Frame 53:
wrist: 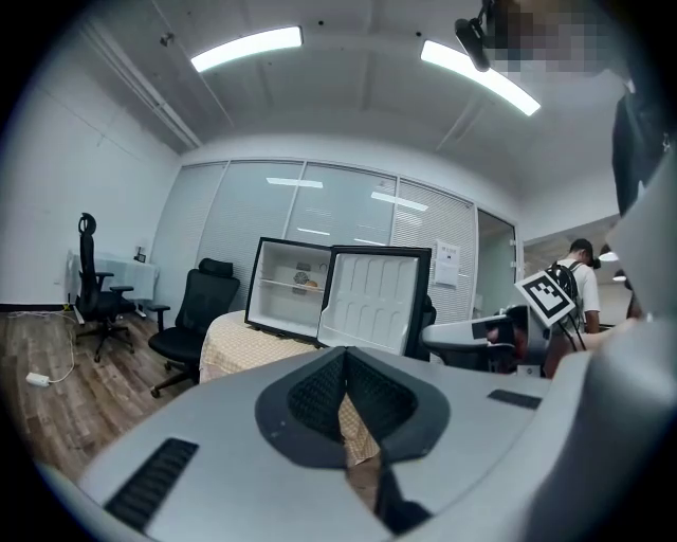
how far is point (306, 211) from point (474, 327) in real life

It comes to 1.70 m.

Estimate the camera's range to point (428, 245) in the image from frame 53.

Its depth is about 1.61 m.

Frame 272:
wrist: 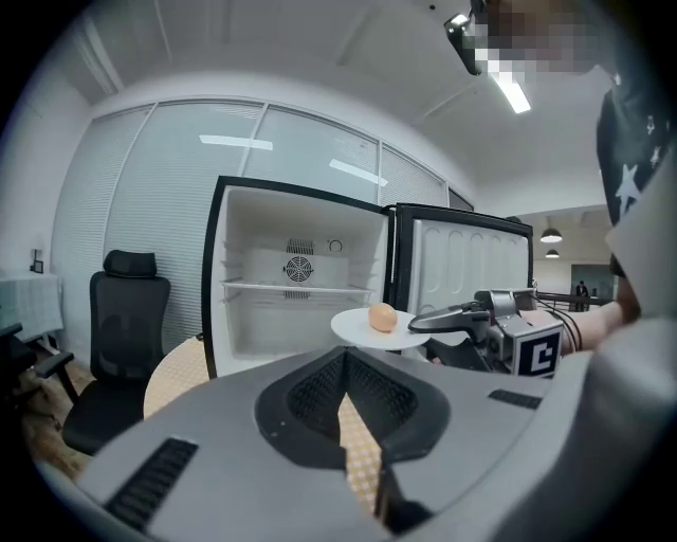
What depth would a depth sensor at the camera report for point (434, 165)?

It's 1.69 m away.

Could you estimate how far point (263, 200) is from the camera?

That's 0.31 m.

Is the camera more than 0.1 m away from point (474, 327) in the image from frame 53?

Yes.

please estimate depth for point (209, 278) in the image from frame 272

0.25 m.

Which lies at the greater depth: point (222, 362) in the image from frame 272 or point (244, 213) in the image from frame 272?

point (244, 213) in the image from frame 272

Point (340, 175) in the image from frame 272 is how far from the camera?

1.18 m.

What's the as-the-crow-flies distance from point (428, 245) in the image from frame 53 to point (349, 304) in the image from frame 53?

The distance is about 1.40 m.

